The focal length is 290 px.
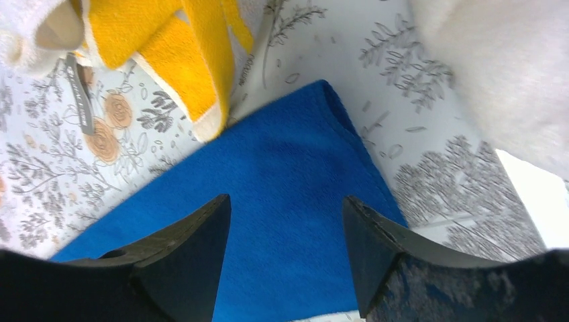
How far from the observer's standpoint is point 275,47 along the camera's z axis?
0.16m

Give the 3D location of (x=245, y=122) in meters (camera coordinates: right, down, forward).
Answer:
(-0.026, -0.026, 0.179)

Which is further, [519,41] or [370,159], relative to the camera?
[370,159]

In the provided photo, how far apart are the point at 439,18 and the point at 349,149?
0.07 metres

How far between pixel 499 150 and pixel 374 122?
0.06m

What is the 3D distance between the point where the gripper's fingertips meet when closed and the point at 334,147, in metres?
0.04

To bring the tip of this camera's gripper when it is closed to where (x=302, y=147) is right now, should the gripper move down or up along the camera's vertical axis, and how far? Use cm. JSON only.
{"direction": "up", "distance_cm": 2.7}

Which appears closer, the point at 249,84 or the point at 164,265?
the point at 164,265

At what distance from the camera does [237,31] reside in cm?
13.0

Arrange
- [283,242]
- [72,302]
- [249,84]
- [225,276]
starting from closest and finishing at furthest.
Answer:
[72,302]
[249,84]
[283,242]
[225,276]

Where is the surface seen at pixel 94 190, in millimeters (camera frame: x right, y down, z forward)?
(-184, 25, 275)

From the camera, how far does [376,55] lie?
139 millimetres

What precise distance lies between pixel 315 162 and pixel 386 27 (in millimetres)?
78

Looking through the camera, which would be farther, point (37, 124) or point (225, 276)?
point (37, 124)

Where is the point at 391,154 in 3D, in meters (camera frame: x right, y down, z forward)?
(0.055, -0.005, 0.154)

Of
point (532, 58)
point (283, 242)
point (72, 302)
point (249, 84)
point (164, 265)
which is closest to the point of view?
point (72, 302)

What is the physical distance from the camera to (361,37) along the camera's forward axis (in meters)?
0.14

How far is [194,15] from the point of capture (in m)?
0.12

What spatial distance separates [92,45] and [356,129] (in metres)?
0.15

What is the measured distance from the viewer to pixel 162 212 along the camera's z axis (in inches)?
9.57

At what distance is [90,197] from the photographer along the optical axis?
0.28 metres

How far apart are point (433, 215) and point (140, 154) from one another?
21.3cm

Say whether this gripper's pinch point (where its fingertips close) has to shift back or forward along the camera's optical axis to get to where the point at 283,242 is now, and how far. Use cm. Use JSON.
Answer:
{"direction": "forward", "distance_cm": 5.1}

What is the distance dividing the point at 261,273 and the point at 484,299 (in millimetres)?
188

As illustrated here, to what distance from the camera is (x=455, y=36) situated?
0.378ft

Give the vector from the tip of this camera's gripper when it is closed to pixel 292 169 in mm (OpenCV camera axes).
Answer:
(4, -14, 29)

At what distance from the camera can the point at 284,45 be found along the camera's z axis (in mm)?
154
